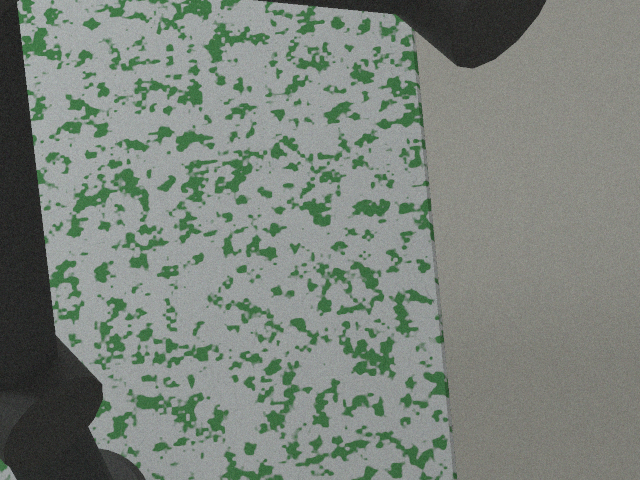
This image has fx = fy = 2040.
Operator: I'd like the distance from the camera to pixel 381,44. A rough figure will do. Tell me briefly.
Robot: Pixel 381,44 sits 4 feet from the camera.
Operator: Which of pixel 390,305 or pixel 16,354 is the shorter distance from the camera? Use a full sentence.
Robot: Comparing pixel 390,305 with pixel 16,354, the nearer to the camera is pixel 16,354.
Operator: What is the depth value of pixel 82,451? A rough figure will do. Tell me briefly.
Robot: Along the camera's viewing axis, pixel 82,451 is 3 feet out.
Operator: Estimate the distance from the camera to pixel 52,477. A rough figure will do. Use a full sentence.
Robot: From the look of it, pixel 52,477 is 3 feet from the camera.
